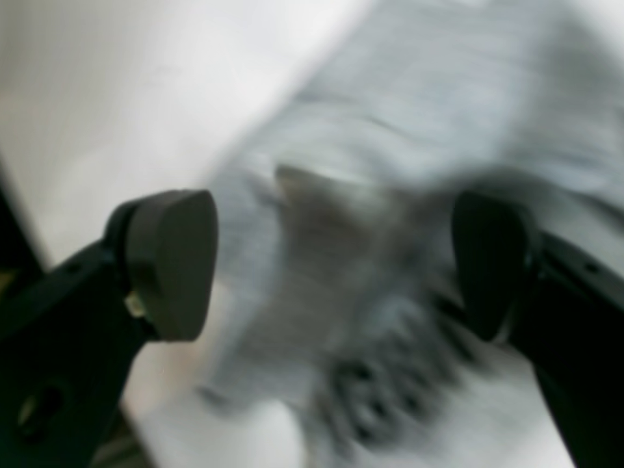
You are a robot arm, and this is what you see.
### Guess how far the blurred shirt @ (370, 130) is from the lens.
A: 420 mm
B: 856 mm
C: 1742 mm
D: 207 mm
D

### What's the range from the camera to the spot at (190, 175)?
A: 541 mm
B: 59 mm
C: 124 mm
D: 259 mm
D

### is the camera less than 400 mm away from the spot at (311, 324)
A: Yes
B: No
A

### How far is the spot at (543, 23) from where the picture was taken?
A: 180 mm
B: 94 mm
A

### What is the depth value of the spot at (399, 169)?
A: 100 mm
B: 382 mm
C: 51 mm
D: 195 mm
D

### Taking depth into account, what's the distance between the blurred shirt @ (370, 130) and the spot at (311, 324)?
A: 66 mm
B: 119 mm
B

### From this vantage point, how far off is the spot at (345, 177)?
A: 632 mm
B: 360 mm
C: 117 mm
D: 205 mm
D

